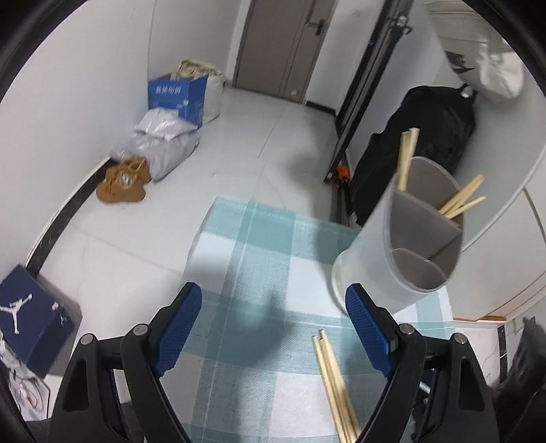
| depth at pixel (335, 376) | 17.7 centimetres |
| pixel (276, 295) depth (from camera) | 22.9 centimetres |
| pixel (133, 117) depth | 81.7 centimetres |
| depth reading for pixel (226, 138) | 119.1 centimetres |
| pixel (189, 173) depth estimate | 92.0 centimetres |
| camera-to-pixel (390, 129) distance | 45.2 centimetres |
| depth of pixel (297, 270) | 25.6 centimetres |
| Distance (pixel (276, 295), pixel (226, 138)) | 120.1 centimetres |
